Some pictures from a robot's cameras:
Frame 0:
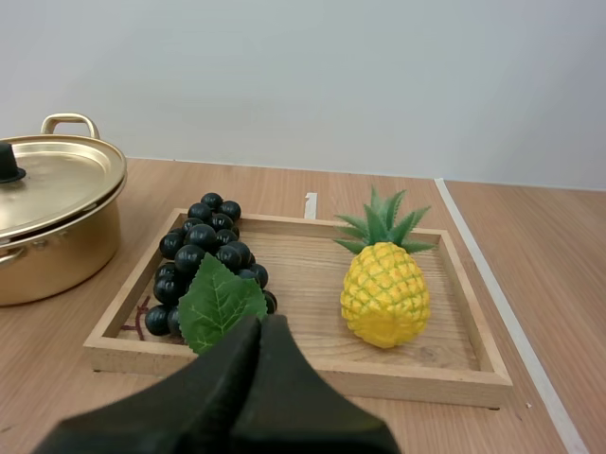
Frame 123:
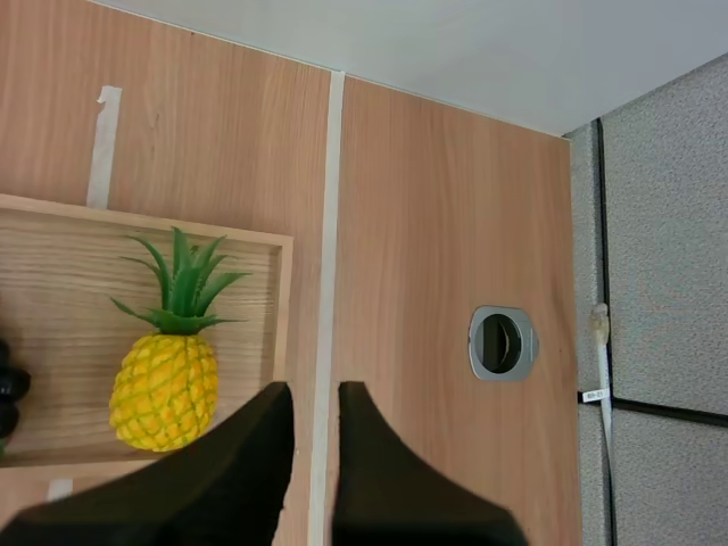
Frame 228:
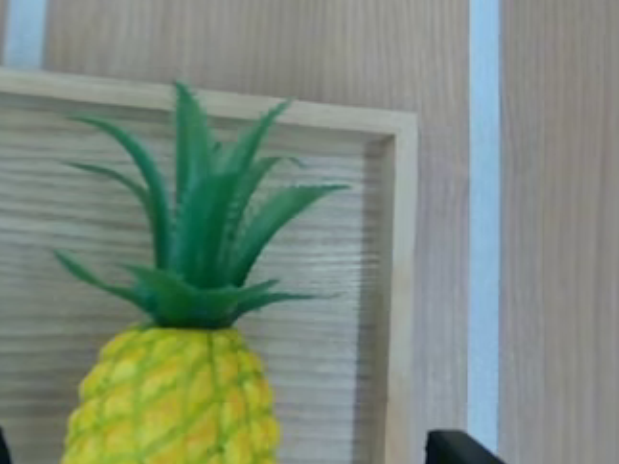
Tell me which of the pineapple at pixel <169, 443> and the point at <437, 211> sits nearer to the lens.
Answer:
The pineapple at pixel <169, 443>
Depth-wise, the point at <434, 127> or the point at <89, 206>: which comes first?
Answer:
The point at <89, 206>
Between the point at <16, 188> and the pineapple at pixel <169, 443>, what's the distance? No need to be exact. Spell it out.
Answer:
Ten centimetres
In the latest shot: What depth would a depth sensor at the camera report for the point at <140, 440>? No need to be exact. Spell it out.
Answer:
Eighteen centimetres
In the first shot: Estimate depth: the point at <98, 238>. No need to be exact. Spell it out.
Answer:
Twenty-nine centimetres
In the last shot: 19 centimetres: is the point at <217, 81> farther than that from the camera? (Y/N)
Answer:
Y
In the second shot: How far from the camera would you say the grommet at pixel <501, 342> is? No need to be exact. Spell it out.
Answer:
Forty-two centimetres
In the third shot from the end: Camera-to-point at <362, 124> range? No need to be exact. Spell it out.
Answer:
Forty-five centimetres
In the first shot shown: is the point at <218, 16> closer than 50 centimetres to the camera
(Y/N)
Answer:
Y
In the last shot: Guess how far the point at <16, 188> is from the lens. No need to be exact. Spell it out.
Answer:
Twenty-three centimetres
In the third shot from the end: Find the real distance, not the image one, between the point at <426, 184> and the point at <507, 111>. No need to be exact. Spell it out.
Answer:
Twelve centimetres
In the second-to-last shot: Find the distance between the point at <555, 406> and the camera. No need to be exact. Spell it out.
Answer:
Forty-three centimetres
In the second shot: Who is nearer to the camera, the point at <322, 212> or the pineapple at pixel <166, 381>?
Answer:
The pineapple at pixel <166, 381>
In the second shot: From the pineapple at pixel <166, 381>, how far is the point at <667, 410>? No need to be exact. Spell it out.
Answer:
Thirty-nine centimetres
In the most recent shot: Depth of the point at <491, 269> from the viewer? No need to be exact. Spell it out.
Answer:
Twenty-seven centimetres
